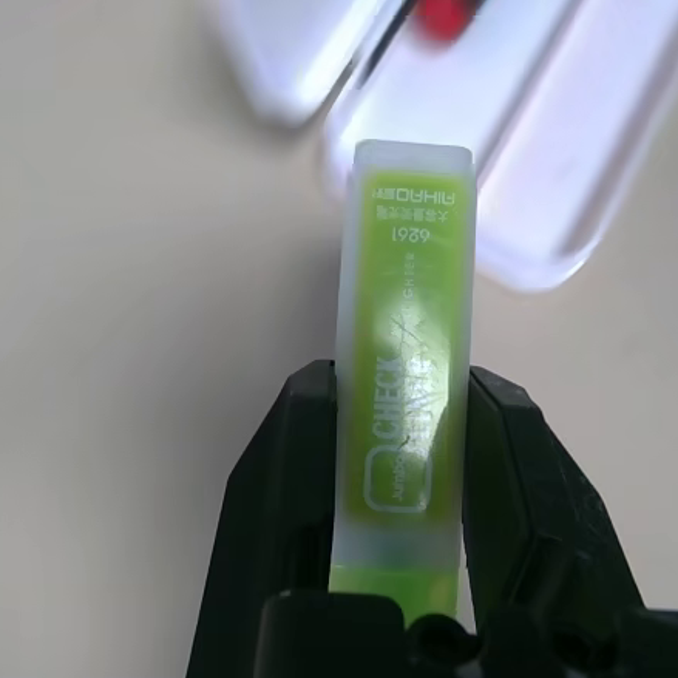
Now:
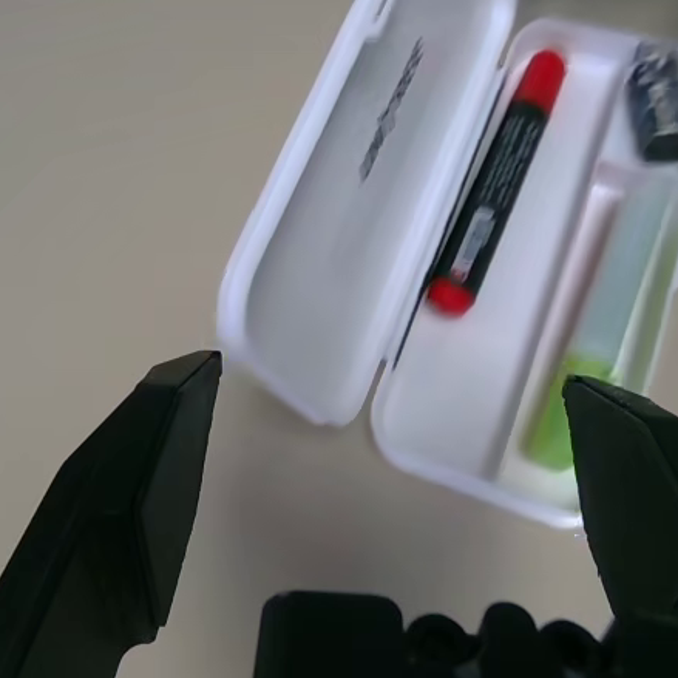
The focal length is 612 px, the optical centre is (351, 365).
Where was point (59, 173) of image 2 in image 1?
out of view
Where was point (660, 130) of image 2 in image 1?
out of view
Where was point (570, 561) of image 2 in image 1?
[524, 318]
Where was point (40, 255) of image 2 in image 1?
out of view
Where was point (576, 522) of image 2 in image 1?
[538, 279]
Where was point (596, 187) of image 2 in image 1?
out of view
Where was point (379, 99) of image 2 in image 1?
out of view
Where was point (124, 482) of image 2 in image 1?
on the gripper
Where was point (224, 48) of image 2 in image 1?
out of view
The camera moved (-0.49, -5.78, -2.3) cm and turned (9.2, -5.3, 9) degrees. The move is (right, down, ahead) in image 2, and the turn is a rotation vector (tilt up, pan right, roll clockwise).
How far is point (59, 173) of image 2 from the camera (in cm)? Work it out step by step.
Match in image 1: out of view, so can't triangulate
Depth by eye ≈ 28.1 cm
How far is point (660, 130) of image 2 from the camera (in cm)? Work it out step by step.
Match in image 1: out of view, so can't triangulate
Depth by eye ≈ 23.3 cm
